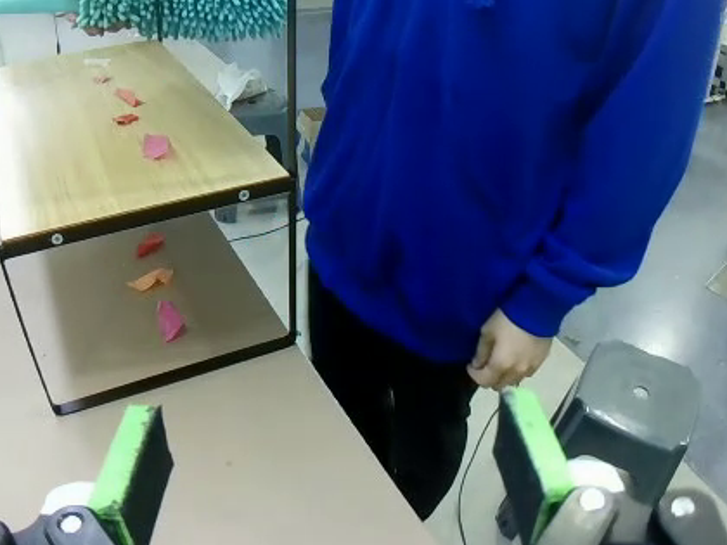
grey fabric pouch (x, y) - not found
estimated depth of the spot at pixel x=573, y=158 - 49 cm
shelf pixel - x=115, y=160
